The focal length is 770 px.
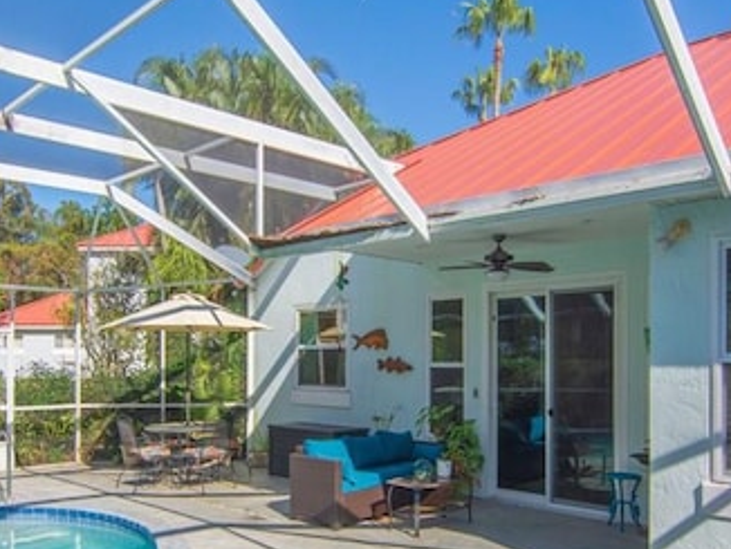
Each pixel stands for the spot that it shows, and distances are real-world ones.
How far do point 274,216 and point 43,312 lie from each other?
70.7ft

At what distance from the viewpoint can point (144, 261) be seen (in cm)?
1436

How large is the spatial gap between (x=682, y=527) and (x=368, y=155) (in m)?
3.94

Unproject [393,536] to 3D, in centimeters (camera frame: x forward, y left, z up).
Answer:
(827, -31, -293)

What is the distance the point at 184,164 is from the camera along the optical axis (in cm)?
1097

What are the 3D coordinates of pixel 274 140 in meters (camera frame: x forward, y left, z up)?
(10.52, 1.22, 1.75)

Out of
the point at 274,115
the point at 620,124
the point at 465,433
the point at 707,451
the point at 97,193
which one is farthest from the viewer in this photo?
the point at 274,115

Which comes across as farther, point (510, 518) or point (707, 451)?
point (510, 518)

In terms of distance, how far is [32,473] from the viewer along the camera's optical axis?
1249cm

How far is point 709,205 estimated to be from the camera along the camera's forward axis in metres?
5.81

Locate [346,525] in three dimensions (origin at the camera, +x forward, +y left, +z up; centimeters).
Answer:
(874, 23, -297)

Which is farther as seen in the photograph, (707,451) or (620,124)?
(620,124)

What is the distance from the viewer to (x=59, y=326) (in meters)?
17.4

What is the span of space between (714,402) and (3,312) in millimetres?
27127

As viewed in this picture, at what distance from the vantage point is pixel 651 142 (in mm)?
6948

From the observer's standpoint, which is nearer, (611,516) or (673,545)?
(673,545)

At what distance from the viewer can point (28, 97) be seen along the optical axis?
8728 mm

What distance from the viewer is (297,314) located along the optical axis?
13550 millimetres

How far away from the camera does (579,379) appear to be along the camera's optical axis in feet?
30.1

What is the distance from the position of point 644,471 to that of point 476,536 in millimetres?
2023

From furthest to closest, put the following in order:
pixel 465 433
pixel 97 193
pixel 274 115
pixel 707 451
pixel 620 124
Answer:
pixel 274 115
pixel 97 193
pixel 465 433
pixel 620 124
pixel 707 451

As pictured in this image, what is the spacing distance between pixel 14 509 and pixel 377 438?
4938 millimetres

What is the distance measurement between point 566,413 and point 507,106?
76.5 ft
